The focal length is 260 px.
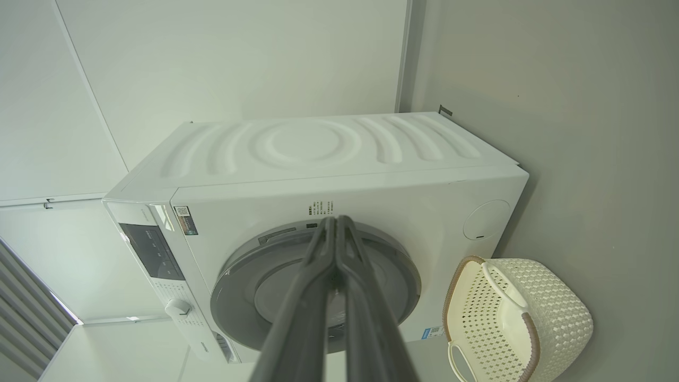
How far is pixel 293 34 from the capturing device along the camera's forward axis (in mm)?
671

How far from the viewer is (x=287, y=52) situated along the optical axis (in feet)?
2.266

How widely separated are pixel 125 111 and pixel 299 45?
50.7 centimetres

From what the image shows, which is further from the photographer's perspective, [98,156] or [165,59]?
[98,156]

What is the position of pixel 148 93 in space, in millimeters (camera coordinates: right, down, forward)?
(-507, -259, 690)

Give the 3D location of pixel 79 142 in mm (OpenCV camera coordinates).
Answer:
(-744, -135, 728)

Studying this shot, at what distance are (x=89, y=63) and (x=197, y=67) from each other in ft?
0.863

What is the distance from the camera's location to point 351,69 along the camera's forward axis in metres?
0.736

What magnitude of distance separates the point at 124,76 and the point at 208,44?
0.236m

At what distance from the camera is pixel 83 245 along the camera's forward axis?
0.914 meters

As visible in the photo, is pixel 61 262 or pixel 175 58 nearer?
pixel 175 58

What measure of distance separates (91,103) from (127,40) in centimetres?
20.9

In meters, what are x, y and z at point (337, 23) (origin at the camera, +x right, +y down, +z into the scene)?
(-0.004, -0.435, 0.682)

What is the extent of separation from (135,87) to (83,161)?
0.974 feet

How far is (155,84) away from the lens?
0.681 meters

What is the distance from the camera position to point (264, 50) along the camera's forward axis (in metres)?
0.680

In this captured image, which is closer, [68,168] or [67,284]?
[68,168]

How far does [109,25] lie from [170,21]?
14.7cm

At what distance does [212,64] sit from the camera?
26.76 inches

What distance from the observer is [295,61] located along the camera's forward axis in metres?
0.707

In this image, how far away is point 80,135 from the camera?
28.23 inches

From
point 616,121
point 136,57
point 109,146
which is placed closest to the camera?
point 616,121

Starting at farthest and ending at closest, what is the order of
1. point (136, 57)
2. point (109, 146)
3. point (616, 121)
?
point (109, 146)
point (136, 57)
point (616, 121)
